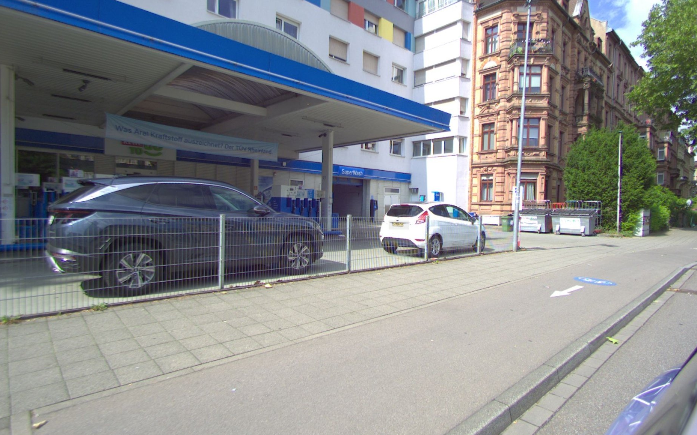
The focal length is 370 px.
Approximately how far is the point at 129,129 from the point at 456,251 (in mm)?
10076

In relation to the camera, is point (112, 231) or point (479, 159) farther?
point (479, 159)

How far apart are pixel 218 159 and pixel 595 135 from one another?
2257 cm

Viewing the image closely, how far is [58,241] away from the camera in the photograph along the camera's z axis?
13.3ft

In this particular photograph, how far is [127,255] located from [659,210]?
2850 cm

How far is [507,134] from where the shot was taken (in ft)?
87.6

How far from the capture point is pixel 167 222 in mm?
5303

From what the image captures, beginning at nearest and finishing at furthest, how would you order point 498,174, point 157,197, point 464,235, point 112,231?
point 112,231
point 157,197
point 464,235
point 498,174

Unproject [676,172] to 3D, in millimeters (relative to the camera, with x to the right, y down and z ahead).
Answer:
(60837, -8023, 69575)

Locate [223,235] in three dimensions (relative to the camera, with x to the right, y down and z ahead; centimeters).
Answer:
(-198, 27, 589)

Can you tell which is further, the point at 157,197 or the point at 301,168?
the point at 301,168

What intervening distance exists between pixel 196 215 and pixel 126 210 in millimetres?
941

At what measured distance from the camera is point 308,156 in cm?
2383

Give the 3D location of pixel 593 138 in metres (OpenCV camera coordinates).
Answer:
(15.17, -4.73, 23.20)

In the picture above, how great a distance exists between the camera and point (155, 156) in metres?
17.6

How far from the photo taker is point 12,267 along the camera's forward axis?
277 inches

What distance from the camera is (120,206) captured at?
16.5 ft

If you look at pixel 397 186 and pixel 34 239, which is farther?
pixel 397 186

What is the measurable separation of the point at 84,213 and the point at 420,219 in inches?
280

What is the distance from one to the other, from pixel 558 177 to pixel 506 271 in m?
24.7

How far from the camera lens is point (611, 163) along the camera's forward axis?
21.3 metres

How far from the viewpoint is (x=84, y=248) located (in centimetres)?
442

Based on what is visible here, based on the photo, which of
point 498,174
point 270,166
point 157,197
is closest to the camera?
point 157,197
